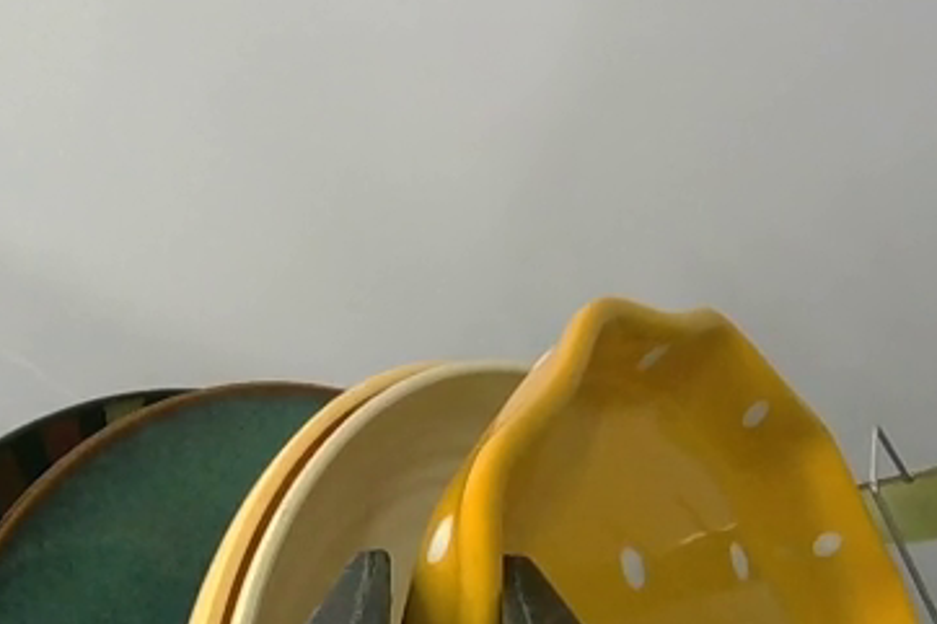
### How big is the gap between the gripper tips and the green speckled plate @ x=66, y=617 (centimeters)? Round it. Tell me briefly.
Right now, the green speckled plate @ x=66, y=617 is 10 centimeters from the gripper tips.

